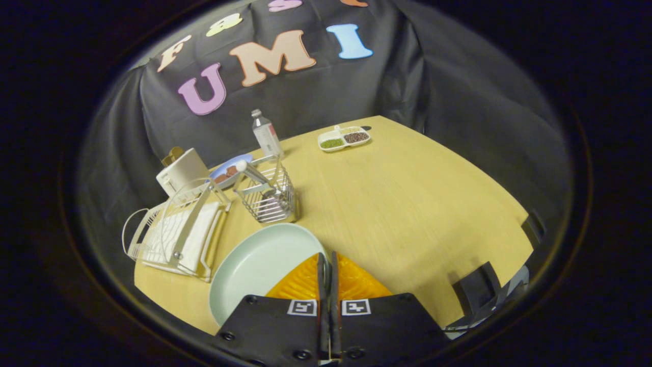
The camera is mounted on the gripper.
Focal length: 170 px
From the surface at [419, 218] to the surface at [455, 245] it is 78 mm.
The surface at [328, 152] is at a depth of 464 mm.
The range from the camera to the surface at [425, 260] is 175 mm.
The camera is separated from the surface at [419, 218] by 226 mm.
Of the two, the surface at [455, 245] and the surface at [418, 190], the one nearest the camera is the surface at [455, 245].
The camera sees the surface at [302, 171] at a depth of 419 mm.
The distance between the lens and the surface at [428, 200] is 246 mm.
